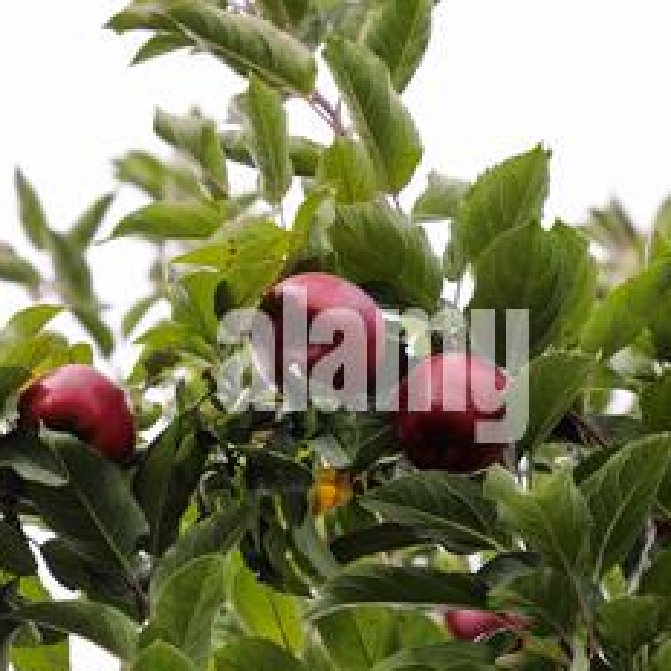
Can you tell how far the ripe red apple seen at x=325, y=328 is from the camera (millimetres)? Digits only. 1687
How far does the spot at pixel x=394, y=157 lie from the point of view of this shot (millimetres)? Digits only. 1839
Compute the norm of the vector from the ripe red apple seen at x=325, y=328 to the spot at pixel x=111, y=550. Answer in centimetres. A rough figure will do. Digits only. 20
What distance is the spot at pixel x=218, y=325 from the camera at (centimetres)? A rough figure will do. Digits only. 176
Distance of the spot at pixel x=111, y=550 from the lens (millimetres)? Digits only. 1757
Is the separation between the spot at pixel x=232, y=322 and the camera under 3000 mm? yep
